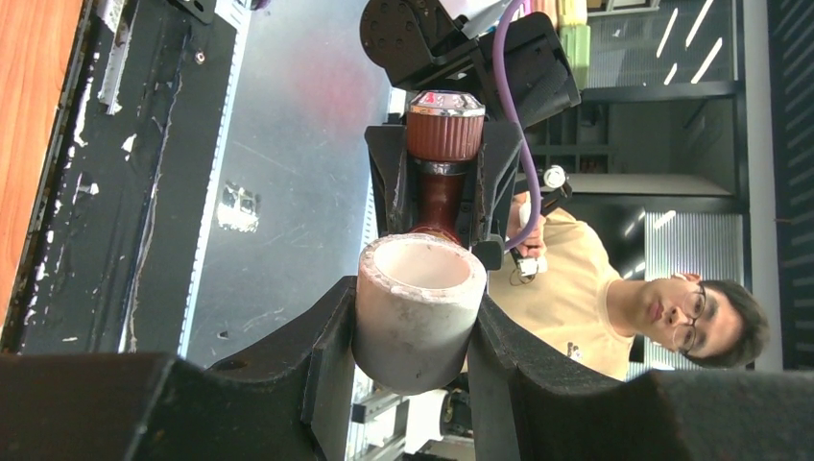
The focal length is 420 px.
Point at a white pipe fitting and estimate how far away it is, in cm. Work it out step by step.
Pixel: (422, 278)
Endpoints: (388, 389), (433, 237)
Apparent span = √((433 - 388)² + (389 - 237)²) = 159 px
Actual span ≈ 4.4 cm
Distance = focal length × actual span / apparent span = 420 × 4.4 / 159 = 11.6 cm
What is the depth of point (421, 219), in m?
0.204
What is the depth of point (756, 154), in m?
3.498
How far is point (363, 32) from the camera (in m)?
0.299
